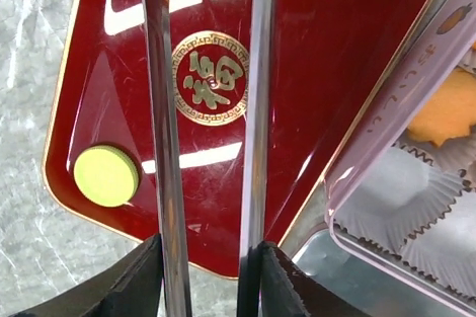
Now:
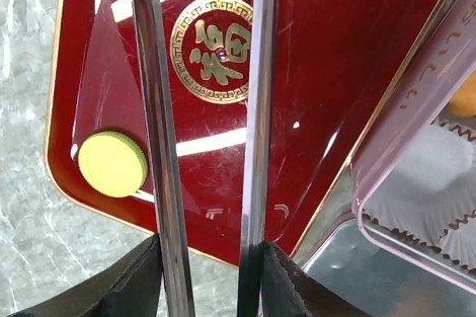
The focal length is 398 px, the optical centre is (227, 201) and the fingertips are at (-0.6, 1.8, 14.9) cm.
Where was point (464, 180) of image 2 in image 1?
[421, 198]
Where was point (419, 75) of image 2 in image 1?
[383, 105]
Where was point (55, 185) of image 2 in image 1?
[49, 192]
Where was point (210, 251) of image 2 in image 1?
[192, 259]
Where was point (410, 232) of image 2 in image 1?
[375, 241]
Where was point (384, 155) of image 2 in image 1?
[352, 172]
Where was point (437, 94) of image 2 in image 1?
[397, 120]
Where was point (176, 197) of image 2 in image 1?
[177, 202]
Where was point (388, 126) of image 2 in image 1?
[357, 147]
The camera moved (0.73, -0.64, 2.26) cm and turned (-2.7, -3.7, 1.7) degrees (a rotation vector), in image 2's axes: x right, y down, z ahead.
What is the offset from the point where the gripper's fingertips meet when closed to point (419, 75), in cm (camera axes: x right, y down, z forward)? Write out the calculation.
Same point in image 1: (383, 105)
Lens distortion: small
With the camera's turn undone = (383, 105) rotated by (2.7, 3.7, -1.7) degrees = (412, 77)
Disparity in x = 412 − 419 = -7 px, too small to triangulate
Depth ≈ 17.8 cm
Right of the camera = (x − centre x) × depth ÷ focal length = (419 − 227) × 17.8 ÷ 398 = 8.6 cm
Down from the camera = (y − centre y) × depth ÷ focal length = (75 − 201) × 17.8 ÷ 398 = -5.6 cm
Offset = (right, down, depth) − fingertips = (8.6, -5.6, 17.8) − (-0.6, 1.8, 14.9) = (9.2, -7.4, 2.9) cm
If I closed now, would that point be between the fingertips? no
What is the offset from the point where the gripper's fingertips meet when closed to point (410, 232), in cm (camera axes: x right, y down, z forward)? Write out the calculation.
Same point in image 1: (375, 241)
Lens distortion: small
With the camera's turn undone = (375, 241) rotated by (2.7, 3.7, -1.7) degrees = (405, 218)
Disparity in y = 218 − 232 = -14 px
Pixels from centre = 218 − 201 = 17 px
Depth = (focal length × move down − pixels from centre × move ahead) ÷ disparity = (398 × (-0.64) − 17 × 2.26) ÷ (-14) = (-254.72 − 38.42) ÷ (-14) = -293.14 ÷ (-14) = 20.9 cm
Right of the camera = (x − centre x) × depth ÷ focal length = (410 − 227) × 20.9 ÷ 398 = 9.6 cm
Down from the camera = (y − centre y) × depth ÷ focal length = (232 − 201) × 20.9 ÷ 398 = 1.6 cm
Offset = (right, down, depth) − fingertips = (9.6, 1.6, 20.9) − (-0.6, 1.8, 14.9) = (10.2, -0.2, 6.0) cm
If I closed now, would that point be between the fingertips? no
